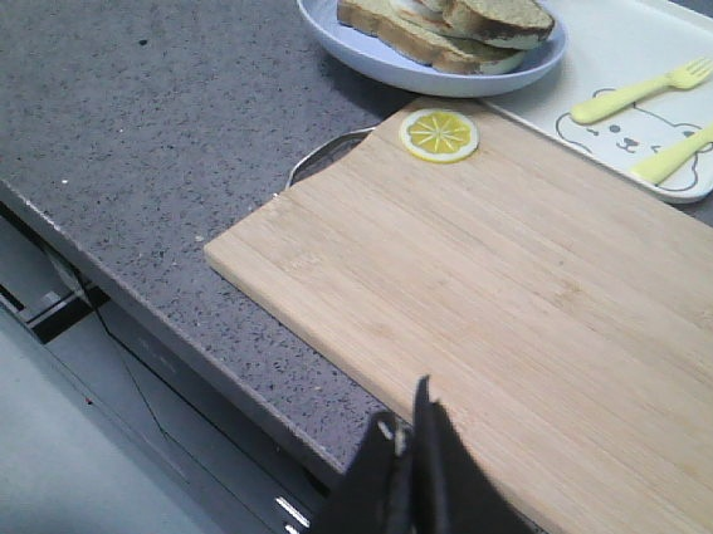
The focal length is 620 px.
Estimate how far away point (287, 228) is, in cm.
39.0
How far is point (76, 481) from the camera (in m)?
1.147
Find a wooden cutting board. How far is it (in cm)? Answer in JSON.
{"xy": [610, 348], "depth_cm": 35.0}
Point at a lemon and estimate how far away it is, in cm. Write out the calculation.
Location: (440, 135)
Edges: (400, 135), (478, 135)
Size in pixels = 478 − 400 = 78 px
Physical size ≈ 5.7 cm
Distance = focal length × physical size / size in pixels = 620 × 5.7 / 78 = 45.3 cm
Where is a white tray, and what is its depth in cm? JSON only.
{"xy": [624, 40], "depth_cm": 58.0}
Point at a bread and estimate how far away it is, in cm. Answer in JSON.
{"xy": [450, 55], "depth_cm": 47.5}
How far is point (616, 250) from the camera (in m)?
0.397
